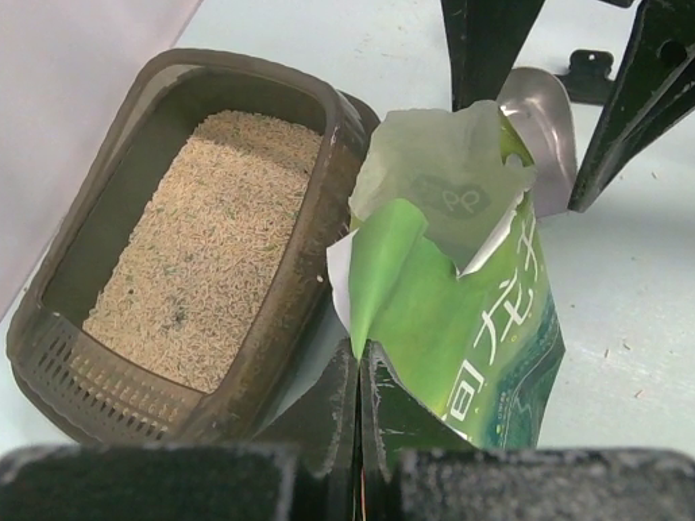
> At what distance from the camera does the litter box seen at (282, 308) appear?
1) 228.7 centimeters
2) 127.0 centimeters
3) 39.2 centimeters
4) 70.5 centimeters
3
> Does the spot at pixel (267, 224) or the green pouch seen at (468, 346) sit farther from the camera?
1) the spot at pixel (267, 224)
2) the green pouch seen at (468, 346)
1
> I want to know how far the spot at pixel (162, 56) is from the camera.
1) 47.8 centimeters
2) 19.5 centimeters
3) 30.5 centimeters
1
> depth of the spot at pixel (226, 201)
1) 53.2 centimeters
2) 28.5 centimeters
1
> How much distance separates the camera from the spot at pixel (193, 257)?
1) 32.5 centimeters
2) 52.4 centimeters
2
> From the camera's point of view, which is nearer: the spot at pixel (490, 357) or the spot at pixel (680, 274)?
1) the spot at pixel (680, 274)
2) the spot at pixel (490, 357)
2
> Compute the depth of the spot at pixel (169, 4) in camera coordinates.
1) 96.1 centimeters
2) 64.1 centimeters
2
